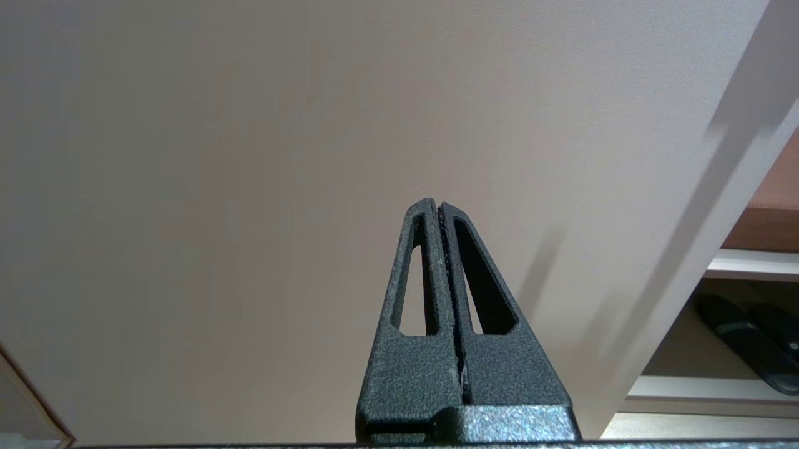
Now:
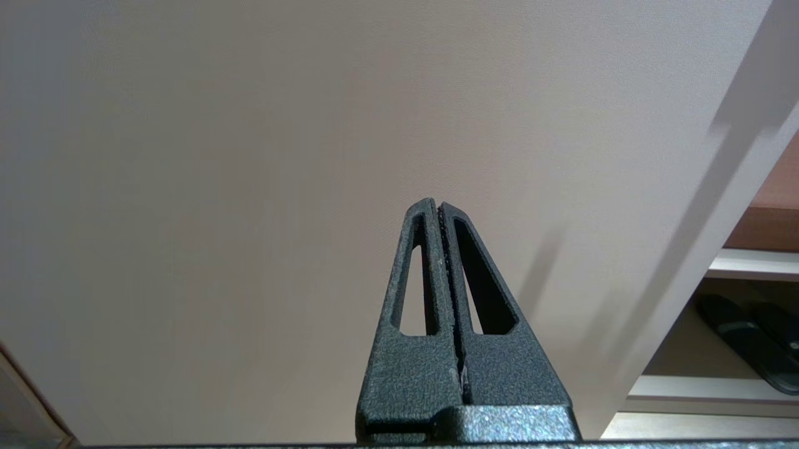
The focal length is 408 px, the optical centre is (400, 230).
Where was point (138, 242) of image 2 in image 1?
[139, 243]
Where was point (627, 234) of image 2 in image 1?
[626, 234]
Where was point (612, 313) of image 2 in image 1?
[612, 314]
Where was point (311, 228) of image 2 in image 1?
[311, 228]
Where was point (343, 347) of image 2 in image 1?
[343, 347]
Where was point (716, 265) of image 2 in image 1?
[715, 265]
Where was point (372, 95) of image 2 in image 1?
[373, 96]
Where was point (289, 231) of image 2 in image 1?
[289, 232]
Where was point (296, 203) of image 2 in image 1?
[296, 204]
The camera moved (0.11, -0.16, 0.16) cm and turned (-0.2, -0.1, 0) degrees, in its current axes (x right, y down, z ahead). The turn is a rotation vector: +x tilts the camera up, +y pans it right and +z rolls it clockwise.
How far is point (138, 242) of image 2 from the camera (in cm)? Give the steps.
In image 1: (139, 243)
Lens distortion: small
With the camera's turn undone = (139, 243) rotated by (0.2, 0.1, 0) degrees = (140, 242)
Parallax in x = 140 - 138 = 2 px, too small to triangulate
Estimated depth ~ 47.4 cm
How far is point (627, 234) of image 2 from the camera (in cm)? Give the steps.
In image 1: (626, 234)
Lens distortion: small
With the camera's turn undone = (626, 234) rotated by (0.2, 0.1, 0) degrees = (627, 233)
Parallax in y = 233 - 234 = -1 px, too small to triangulate
Estimated depth ~ 49.0 cm
